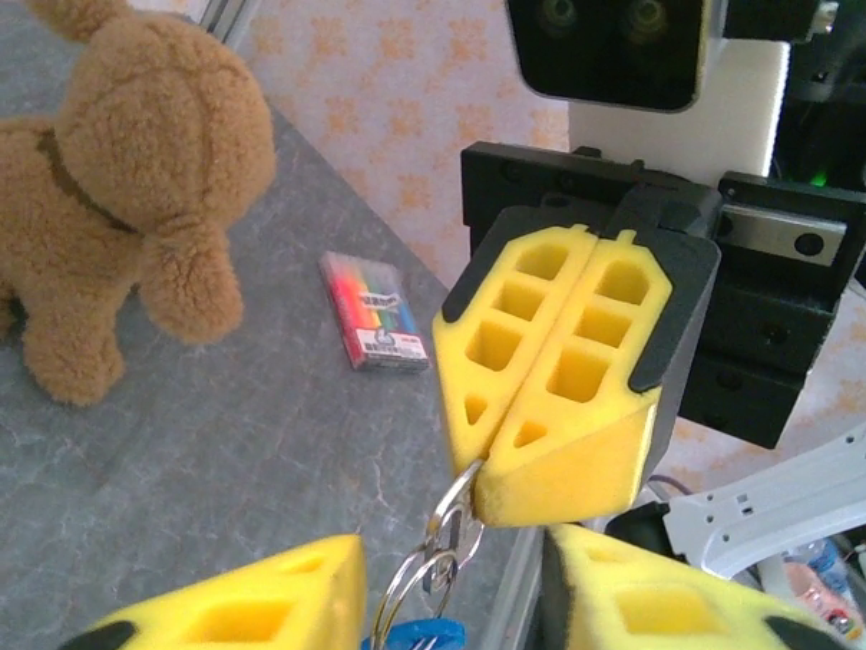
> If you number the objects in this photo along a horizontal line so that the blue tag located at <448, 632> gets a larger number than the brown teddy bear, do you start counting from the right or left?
Left
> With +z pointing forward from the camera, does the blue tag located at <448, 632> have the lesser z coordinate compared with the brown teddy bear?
Yes
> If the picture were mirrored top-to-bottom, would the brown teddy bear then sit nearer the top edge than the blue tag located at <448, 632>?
No
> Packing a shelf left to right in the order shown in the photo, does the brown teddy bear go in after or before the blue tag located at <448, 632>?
Before
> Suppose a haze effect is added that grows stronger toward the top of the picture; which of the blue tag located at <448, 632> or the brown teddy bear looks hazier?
The brown teddy bear
